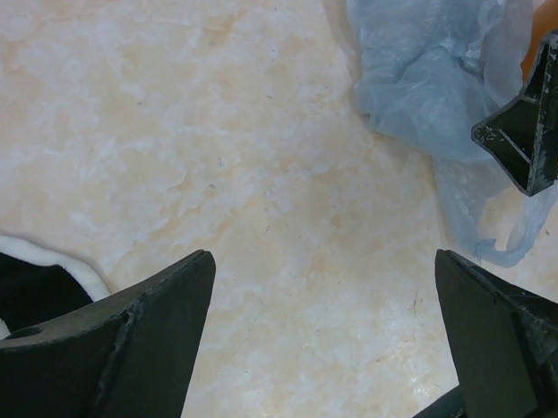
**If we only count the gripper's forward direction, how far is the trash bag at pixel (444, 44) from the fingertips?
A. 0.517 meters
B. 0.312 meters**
B

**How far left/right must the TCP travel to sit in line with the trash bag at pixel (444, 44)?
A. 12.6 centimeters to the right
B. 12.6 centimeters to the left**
A

